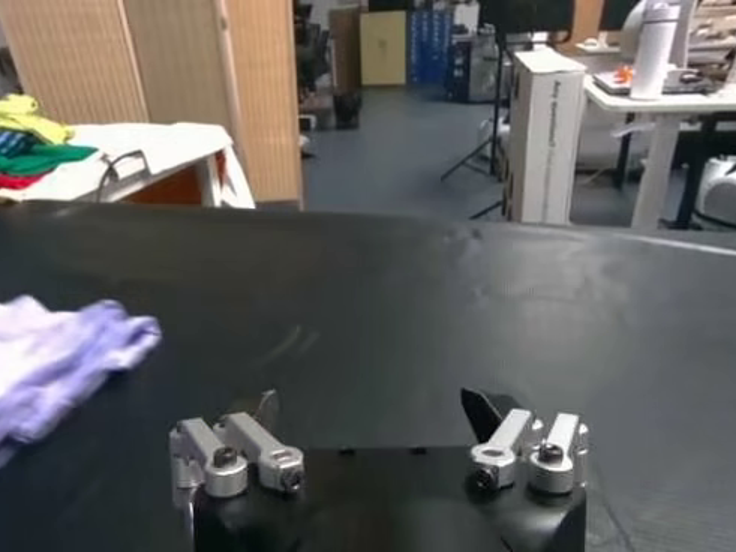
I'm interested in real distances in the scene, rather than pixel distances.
measured distance pixel (x=441, y=254) to pixel (x=332, y=254) = 11.3 cm
pixel (x=173, y=393) → pixel (x=182, y=39) length = 216.3 cm
depth reading for pixel (x=182, y=39) = 208.3 cm
pixel (x=59, y=111) distance from pixel (x=338, y=183) = 168.1 cm
pixel (x=153, y=272) camera depth = 50.3 cm
further back: pixel (x=59, y=111) or pixel (x=338, y=183) = pixel (x=338, y=183)
